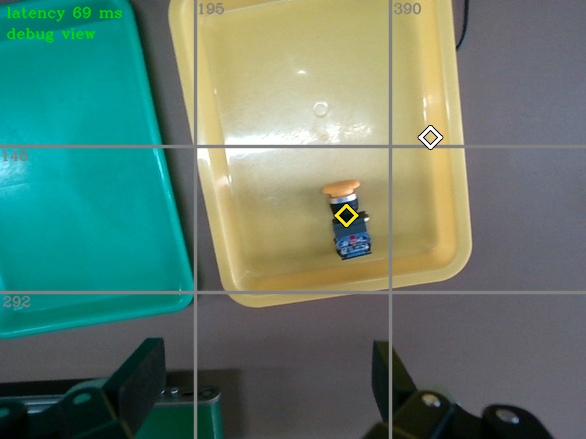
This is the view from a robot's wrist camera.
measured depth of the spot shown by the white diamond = 367 millimeters
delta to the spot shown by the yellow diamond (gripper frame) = right: 65 millimeters, then up: 42 millimeters, then forward: 205 millimeters
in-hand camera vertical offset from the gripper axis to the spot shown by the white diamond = up: 122 millimeters
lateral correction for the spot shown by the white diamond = right
